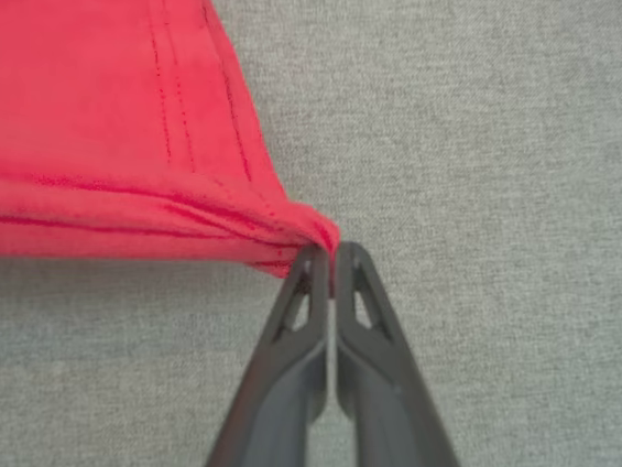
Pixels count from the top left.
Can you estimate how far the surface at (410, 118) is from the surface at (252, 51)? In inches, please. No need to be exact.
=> approximately 2 in
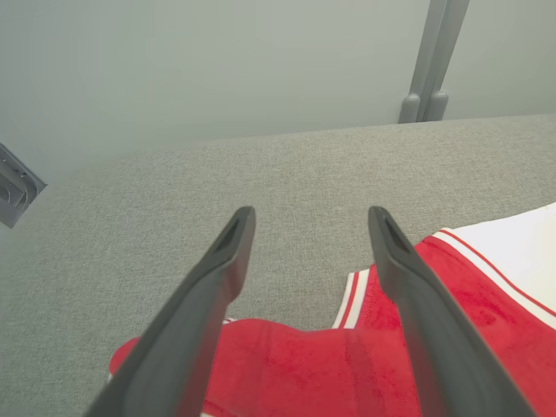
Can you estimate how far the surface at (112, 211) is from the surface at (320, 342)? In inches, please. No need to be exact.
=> approximately 10 in
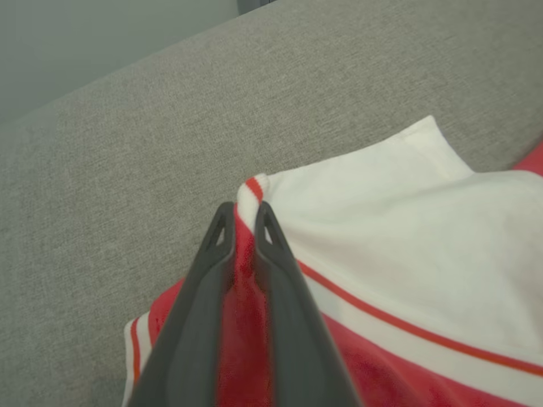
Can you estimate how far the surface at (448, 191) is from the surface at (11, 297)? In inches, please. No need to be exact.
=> approximately 9 in
